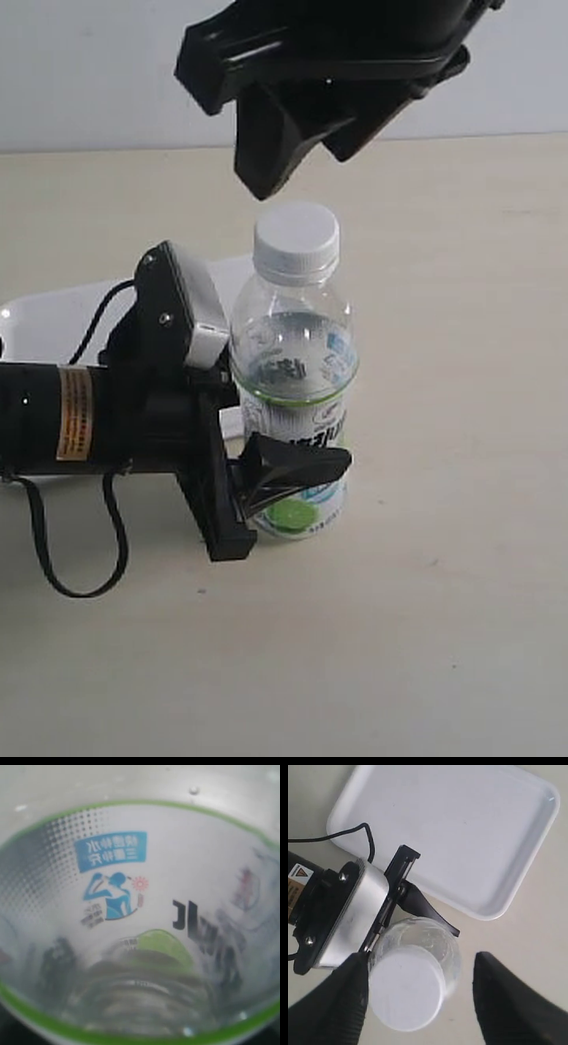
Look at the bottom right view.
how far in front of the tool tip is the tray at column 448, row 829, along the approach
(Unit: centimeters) Still 28.6 centimeters.
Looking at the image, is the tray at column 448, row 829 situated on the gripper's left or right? My answer: right.
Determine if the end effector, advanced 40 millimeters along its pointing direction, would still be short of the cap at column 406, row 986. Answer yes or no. no
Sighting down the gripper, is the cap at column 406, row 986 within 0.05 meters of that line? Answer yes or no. yes
